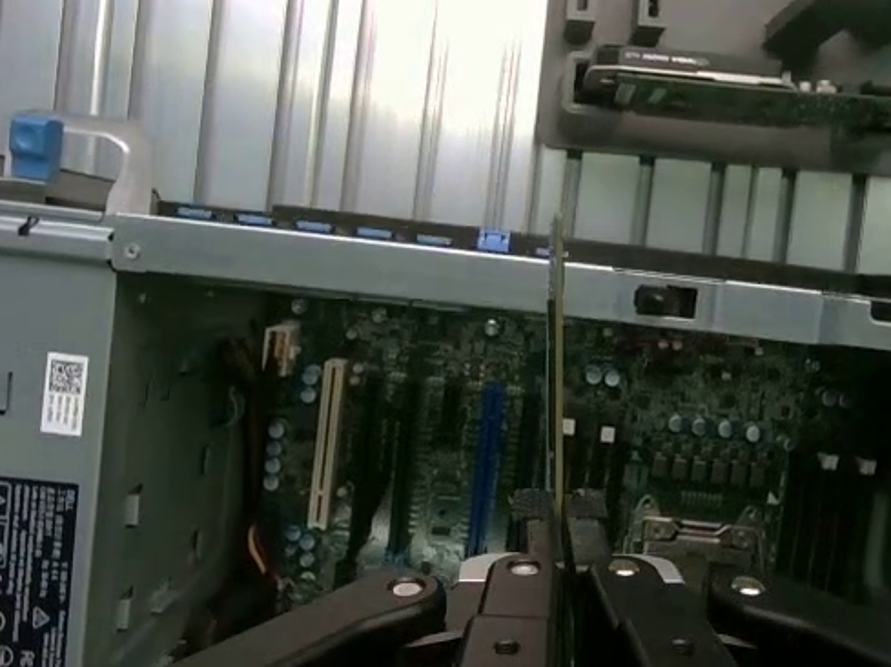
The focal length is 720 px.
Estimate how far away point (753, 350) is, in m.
0.38
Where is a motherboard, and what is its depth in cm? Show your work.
Pixel: (726, 447)
Edge pixels: (263, 451), (871, 451)
Span in the image = 871 − 263 = 608 px
True span ≈ 31.9 cm
Distance from the camera = focal length × true span / span in the image = 720 × 31.9 / 608 = 37.8 cm
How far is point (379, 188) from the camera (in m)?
0.39
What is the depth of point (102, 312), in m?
0.23
